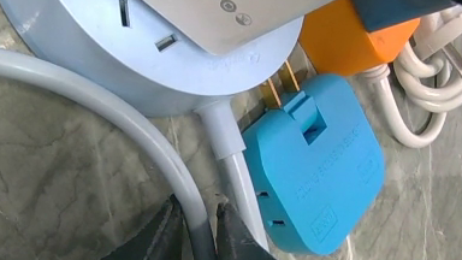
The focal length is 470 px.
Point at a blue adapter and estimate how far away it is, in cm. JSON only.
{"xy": [314, 155], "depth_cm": 17.7}
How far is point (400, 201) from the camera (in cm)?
23.9
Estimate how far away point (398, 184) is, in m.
0.240
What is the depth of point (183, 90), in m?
0.127
